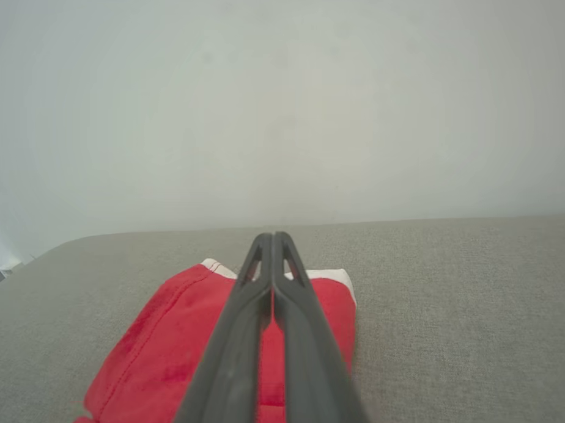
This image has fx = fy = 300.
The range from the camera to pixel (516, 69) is 40 cm.
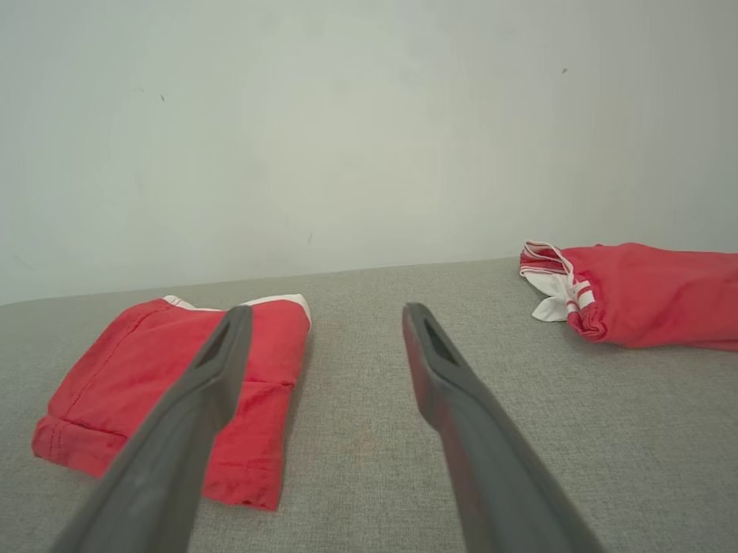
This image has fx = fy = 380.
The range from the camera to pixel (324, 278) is 46 cm.
